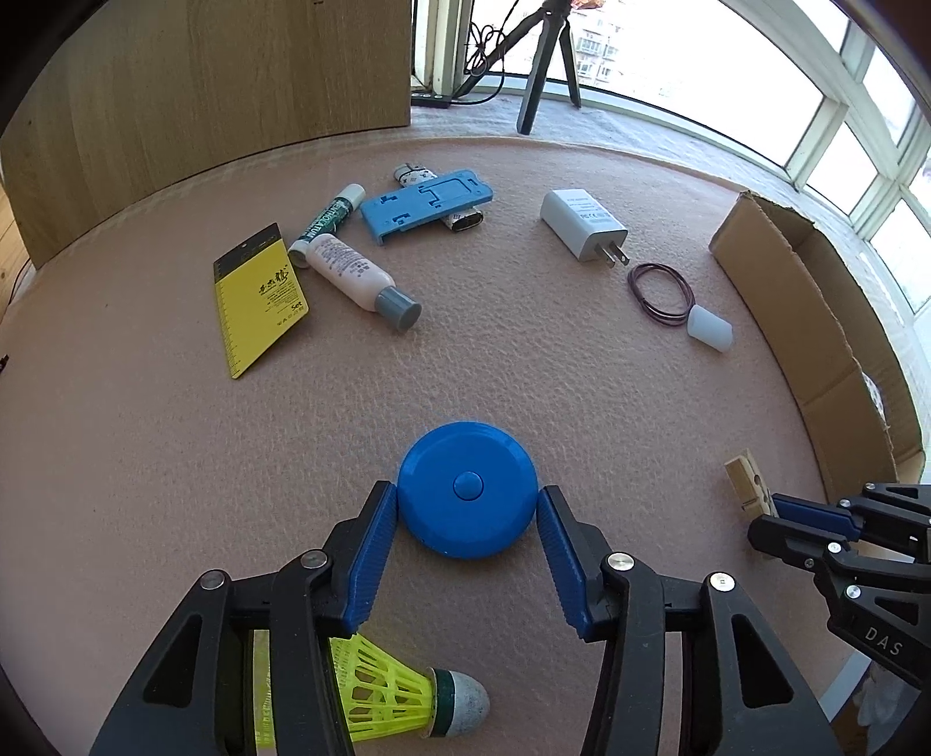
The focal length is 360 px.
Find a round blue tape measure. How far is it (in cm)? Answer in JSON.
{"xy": [466, 460], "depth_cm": 12.3}
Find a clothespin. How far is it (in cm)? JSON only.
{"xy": [748, 483], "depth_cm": 12.8}
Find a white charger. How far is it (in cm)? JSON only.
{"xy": [582, 224], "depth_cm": 18.3}
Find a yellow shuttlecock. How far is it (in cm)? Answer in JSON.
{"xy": [396, 692], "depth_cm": 8.0}
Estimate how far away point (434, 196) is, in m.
0.194
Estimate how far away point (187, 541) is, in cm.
11.0
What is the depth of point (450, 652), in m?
0.107
